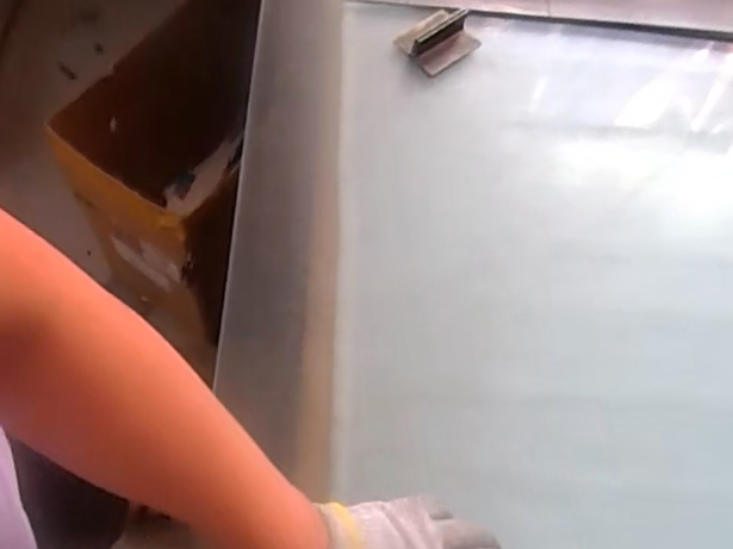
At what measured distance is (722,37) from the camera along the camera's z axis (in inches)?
31.28

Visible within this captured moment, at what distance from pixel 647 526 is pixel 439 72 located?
0.445 m

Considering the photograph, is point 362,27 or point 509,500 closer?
point 509,500

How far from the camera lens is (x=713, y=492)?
60.0 centimetres

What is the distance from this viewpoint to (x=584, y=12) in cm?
79.2

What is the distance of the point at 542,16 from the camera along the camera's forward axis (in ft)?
2.549

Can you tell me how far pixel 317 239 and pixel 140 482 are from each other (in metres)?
0.296

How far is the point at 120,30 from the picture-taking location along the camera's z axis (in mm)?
1748

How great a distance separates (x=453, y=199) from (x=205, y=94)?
62.8 cm

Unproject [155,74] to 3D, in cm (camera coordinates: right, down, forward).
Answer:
(-33.9, -32.1, 107.7)

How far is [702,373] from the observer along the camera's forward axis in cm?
63.0

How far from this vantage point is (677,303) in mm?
650

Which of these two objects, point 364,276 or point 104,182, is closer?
point 364,276

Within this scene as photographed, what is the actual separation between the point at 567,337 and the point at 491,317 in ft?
0.209

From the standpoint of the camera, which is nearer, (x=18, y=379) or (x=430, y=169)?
(x=18, y=379)

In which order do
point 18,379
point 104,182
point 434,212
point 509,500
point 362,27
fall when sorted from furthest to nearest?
point 104,182
point 362,27
point 434,212
point 509,500
point 18,379

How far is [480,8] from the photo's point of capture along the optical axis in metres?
0.757

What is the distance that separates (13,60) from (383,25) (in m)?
1.484

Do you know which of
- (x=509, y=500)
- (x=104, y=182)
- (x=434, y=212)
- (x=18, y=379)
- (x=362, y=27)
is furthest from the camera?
(x=104, y=182)

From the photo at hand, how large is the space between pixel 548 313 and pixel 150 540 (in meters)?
0.868

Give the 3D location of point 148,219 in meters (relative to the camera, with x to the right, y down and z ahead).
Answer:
(-0.305, -0.079, 0.955)

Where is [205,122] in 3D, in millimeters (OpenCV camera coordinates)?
(-285, -270, 1199)

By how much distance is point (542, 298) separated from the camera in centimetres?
63.1
